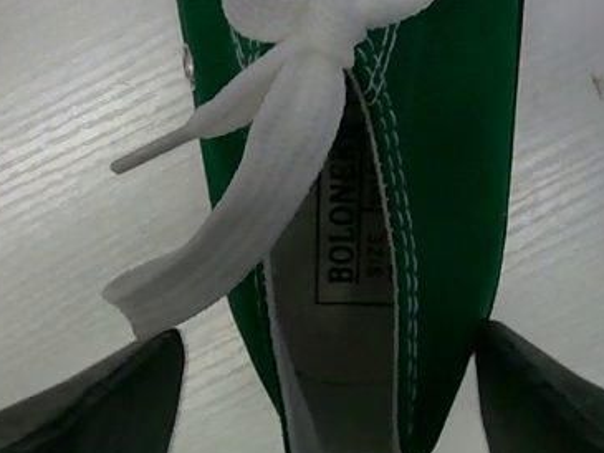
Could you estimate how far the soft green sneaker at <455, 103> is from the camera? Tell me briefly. 12.7 centimetres from the camera.
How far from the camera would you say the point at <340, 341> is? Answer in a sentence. It's about 16.3 centimetres away.
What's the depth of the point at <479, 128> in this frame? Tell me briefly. Around 13.3 centimetres.
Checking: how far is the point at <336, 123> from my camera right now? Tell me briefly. Somewhere near 8.7 centimetres.
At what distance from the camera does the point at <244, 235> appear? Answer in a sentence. The depth is 9.5 centimetres.
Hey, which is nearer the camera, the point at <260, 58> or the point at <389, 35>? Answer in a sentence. The point at <260, 58> is closest.
